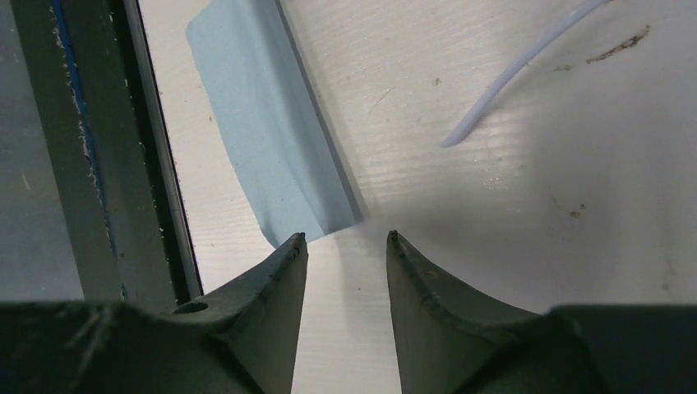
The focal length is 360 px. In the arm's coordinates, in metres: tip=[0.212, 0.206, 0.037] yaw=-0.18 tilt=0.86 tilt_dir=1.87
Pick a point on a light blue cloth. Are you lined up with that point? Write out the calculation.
Light blue cloth: pixel (274, 139)
Where the gripper would land, going straight down: (368, 232)
Error right in the image: about -0.053 m
Error up in the image: about 0.044 m
Image right, in the arm's axes = (cos(yaw), sin(yaw)) = (cos(-0.18), sin(-0.18)) = (0.984, -0.179)
Image up, in the arm's axes = (-sin(yaw), cos(yaw)) = (0.179, 0.984)
Move = error right * image right + error up * image up = -0.053 * (0.984, -0.179) + 0.044 * (0.179, 0.984) = (-0.044, 0.053) m
New position = tip + move = (0.212, 0.206) + (-0.044, 0.053) = (0.168, 0.259) m
Length of the move = sqrt((-0.044)^2 + 0.053^2) = 0.069 m
Lined up (within 0.02 m)? 0.069 >= 0.02, so no
